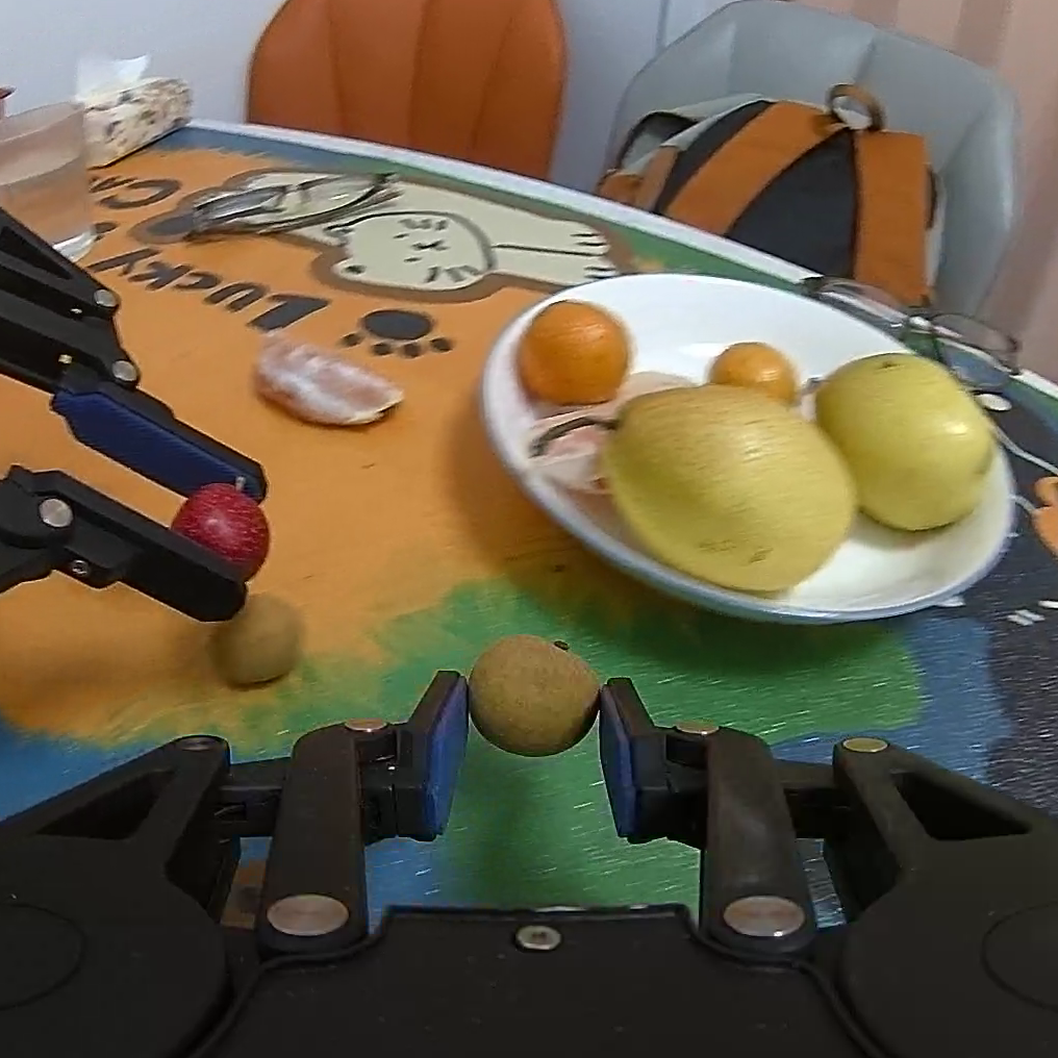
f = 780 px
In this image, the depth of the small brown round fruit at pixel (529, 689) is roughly 138 millimeters.
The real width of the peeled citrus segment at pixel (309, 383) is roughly 29 millimeters.
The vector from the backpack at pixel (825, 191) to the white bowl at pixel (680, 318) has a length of 434 millimeters.
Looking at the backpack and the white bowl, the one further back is the backpack.
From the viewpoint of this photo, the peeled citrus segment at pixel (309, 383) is 298 millimeters away.
